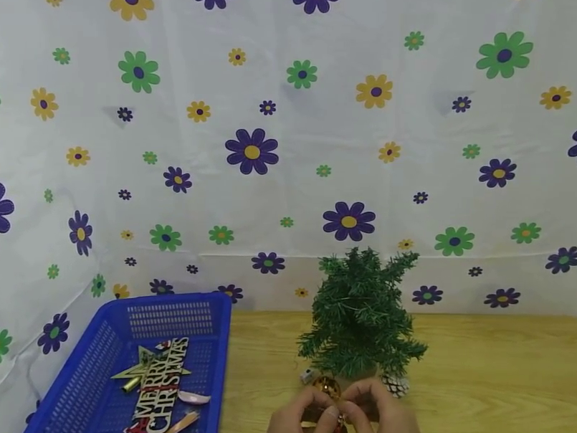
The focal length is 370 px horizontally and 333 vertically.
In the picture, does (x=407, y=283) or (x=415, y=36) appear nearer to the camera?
(x=415, y=36)

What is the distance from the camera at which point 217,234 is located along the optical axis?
0.76 m

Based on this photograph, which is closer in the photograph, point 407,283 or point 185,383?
point 185,383

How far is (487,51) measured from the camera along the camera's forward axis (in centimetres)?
55.4

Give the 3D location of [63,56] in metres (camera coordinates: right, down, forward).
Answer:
(-0.381, -0.301, 0.601)

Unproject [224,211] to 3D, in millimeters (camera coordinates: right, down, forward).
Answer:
(-128, -11, 727)

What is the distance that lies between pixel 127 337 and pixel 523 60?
914mm

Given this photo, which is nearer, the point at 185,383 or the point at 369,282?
the point at 369,282

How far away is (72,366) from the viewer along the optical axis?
2.036 feet

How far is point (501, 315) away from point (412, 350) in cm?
35.7

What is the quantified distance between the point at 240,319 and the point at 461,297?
1.582 feet

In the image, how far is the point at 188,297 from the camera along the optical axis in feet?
2.52

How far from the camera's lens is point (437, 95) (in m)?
0.59

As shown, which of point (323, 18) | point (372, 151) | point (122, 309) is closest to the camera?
point (323, 18)

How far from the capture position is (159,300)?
764mm

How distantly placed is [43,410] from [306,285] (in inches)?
19.73

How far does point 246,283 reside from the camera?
0.83 m

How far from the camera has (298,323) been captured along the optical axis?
821 millimetres

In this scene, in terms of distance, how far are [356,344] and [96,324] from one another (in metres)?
0.49

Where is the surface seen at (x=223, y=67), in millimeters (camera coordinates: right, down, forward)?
(-106, -270, 587)

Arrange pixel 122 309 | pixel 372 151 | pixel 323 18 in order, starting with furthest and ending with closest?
pixel 122 309 > pixel 372 151 > pixel 323 18

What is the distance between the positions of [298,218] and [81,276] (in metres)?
0.42

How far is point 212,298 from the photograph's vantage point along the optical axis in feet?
2.53
